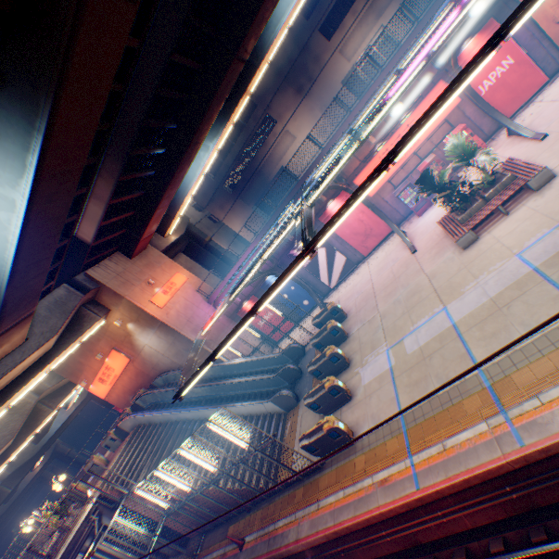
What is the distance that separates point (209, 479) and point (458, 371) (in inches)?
465

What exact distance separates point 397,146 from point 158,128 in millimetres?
16309

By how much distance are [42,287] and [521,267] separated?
19321mm

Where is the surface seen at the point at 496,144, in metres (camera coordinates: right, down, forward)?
(11.68, -7.30, 15.62)

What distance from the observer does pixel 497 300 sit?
971cm

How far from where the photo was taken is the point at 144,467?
1721 cm

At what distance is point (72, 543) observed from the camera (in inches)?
607

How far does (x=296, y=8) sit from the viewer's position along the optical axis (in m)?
19.1

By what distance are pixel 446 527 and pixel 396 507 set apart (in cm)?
130

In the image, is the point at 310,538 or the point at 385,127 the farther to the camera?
the point at 385,127

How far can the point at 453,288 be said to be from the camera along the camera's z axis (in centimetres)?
1179

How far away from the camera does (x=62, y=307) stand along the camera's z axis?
59.6 ft

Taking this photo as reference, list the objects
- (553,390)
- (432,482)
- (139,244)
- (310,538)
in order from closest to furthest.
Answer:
(553,390) < (432,482) < (310,538) < (139,244)

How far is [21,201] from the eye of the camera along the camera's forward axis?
935 centimetres

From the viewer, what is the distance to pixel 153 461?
17.4 meters

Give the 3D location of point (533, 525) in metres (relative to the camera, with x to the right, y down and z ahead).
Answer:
(5.86, 5.65, 6.86)

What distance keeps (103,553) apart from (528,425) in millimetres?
26519

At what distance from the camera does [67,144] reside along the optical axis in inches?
360

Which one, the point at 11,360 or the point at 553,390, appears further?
the point at 11,360

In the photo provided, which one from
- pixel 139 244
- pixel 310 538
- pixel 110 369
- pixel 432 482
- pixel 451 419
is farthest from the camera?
pixel 110 369

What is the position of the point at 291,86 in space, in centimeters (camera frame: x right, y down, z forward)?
(145, -2254, 3413)

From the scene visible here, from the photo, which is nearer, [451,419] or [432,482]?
[432,482]

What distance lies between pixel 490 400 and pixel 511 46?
17.0 metres
